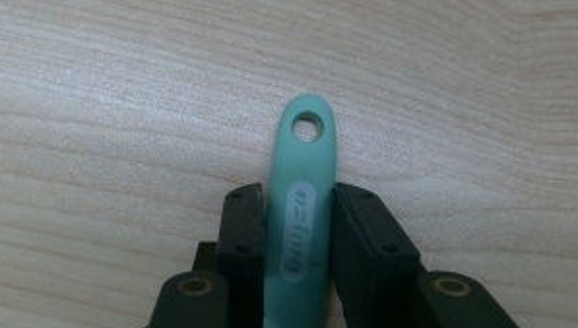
mint-green utensil handle position in the image: (307, 154)
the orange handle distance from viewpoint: orange handle not visible
